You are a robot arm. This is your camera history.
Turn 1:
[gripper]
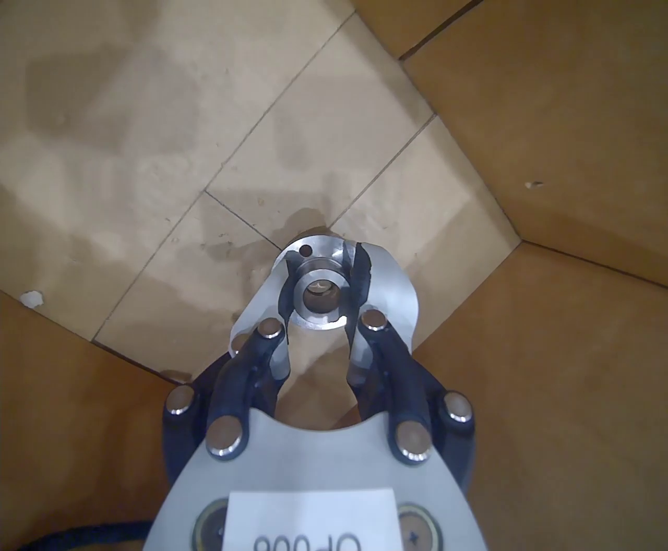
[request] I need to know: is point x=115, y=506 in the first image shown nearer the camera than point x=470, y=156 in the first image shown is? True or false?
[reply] true
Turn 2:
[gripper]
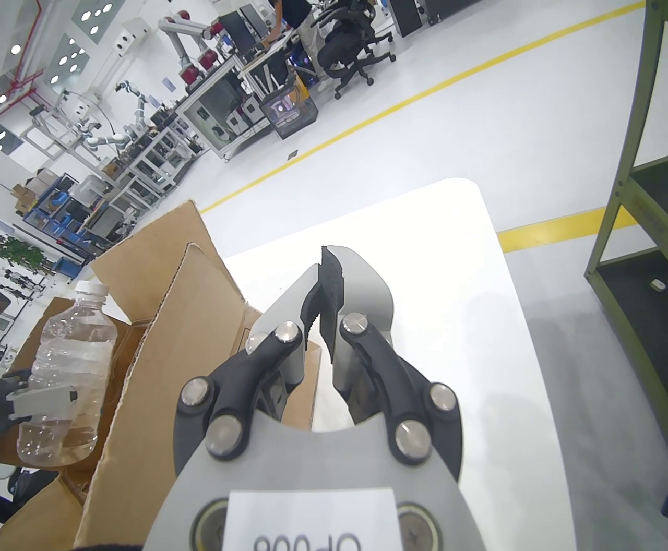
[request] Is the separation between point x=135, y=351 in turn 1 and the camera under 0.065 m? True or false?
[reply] false
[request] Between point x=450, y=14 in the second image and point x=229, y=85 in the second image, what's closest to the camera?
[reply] point x=450, y=14 in the second image
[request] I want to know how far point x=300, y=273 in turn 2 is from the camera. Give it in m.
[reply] roughly 0.499 m
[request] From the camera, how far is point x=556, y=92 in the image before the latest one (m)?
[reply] roughly 0.074 m
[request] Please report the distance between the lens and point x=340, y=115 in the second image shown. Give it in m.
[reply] roughly 2.330 m
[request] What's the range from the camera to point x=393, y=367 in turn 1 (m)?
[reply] roughly 0.074 m
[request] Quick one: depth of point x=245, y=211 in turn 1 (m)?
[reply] roughly 0.130 m
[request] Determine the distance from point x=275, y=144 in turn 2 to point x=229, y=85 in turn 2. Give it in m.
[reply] roughly 1.152 m
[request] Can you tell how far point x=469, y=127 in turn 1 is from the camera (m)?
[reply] roughly 0.120 m
